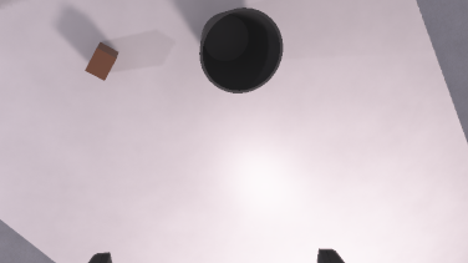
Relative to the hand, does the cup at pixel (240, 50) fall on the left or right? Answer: right
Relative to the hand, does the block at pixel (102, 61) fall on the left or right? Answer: left
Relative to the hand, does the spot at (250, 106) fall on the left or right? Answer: right
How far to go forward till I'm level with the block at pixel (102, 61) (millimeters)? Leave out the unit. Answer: 286
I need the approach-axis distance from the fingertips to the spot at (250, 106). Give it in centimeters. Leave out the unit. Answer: 34.1
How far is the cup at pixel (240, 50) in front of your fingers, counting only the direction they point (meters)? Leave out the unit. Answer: 0.339
